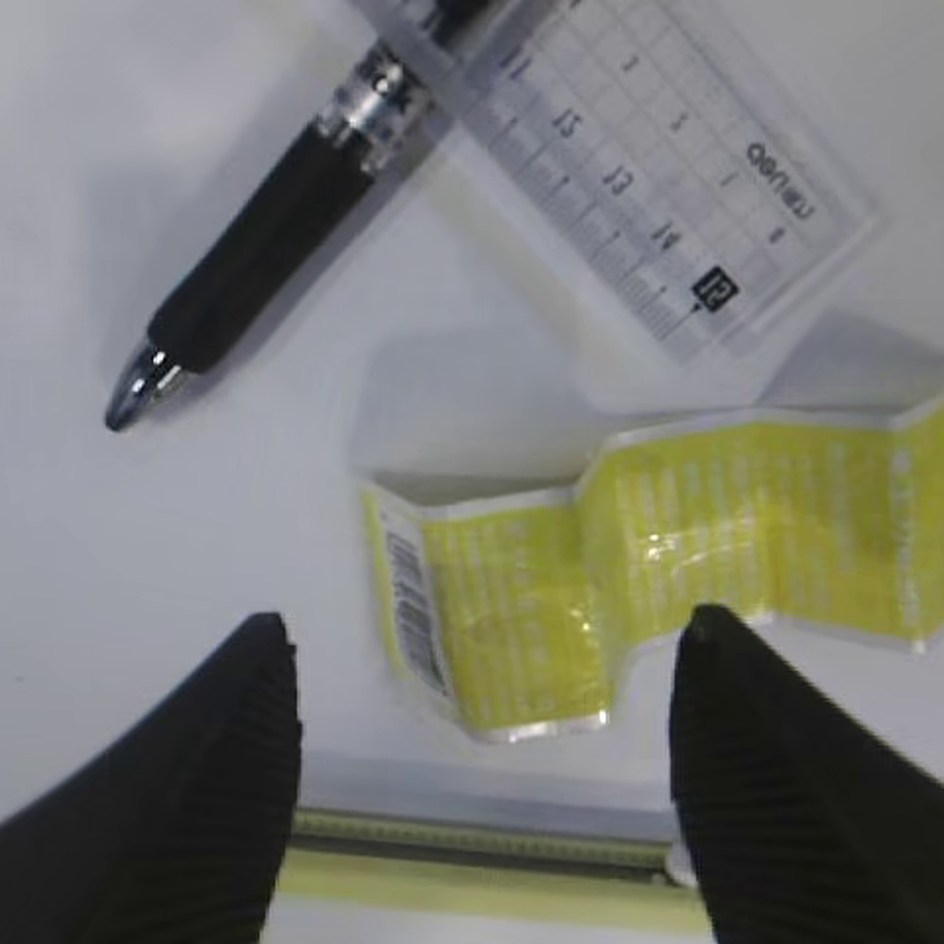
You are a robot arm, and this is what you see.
Which way the yellow waste paper at (874, 526) moves to reach the ruler at (634, 118), left or right in the image: left.
Vertical direction in the photo, the yellow waste paper at (874, 526) to the ruler at (634, 118): up.
